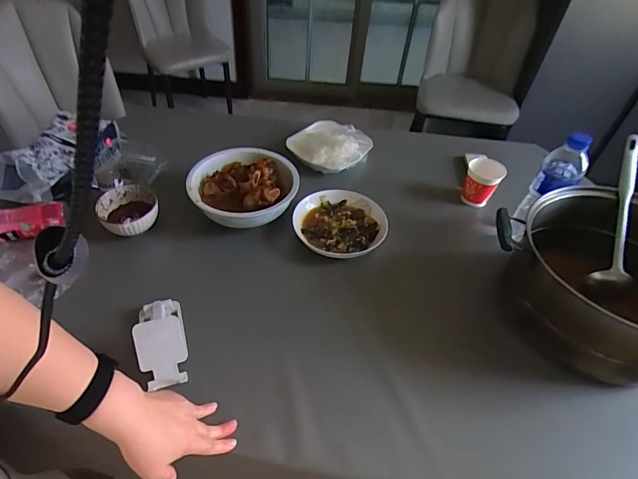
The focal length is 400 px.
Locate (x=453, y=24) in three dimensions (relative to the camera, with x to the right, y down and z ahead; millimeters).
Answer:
(639, -1032, 1992)

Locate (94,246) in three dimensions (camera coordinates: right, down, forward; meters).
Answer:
(-0.429, 0.013, 0.725)

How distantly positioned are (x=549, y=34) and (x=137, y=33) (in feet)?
6.918

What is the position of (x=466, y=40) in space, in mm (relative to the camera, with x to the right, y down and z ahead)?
(741, -1011, 2115)

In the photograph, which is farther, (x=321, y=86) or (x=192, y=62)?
(x=321, y=86)

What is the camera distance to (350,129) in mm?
1016

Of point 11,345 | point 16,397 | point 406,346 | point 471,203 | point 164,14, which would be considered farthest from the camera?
point 164,14

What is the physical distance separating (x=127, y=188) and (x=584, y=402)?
854 mm

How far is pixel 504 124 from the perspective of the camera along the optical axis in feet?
5.947

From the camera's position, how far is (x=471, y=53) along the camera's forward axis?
218.1 centimetres

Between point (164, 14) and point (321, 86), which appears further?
point (321, 86)

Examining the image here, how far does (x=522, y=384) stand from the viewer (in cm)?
64.6

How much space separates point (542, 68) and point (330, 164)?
1.400 m

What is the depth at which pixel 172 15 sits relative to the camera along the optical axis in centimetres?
228.0

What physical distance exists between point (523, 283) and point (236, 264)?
49.3 cm

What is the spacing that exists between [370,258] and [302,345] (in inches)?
7.98

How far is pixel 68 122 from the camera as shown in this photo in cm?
85.4

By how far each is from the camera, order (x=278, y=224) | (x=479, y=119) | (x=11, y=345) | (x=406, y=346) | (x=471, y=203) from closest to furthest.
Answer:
(x=11, y=345) → (x=406, y=346) → (x=278, y=224) → (x=471, y=203) → (x=479, y=119)

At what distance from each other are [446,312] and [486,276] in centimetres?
10.3

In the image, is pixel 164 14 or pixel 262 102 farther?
pixel 262 102

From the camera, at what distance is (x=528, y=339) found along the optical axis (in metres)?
0.669

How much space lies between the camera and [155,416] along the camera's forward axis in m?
0.410

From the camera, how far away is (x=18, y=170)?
0.737 metres
